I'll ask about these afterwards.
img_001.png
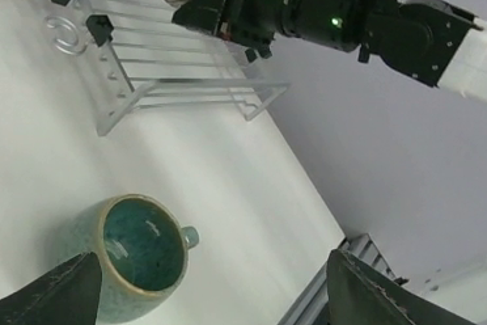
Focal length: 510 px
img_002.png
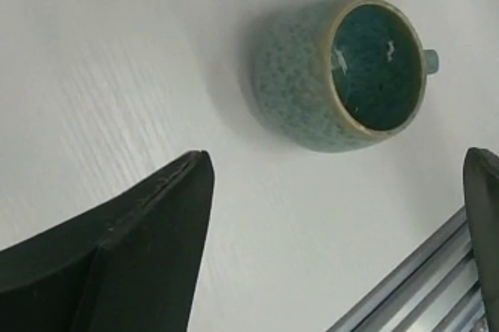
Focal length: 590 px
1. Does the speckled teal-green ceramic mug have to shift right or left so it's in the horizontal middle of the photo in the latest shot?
Left.
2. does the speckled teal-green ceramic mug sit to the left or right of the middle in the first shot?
Left.
